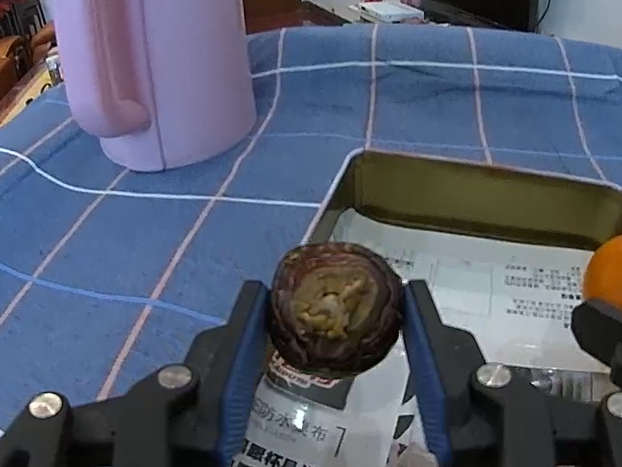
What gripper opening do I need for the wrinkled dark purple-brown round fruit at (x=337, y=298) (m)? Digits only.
0.033
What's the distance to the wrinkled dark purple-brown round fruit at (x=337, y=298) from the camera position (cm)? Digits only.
10.3
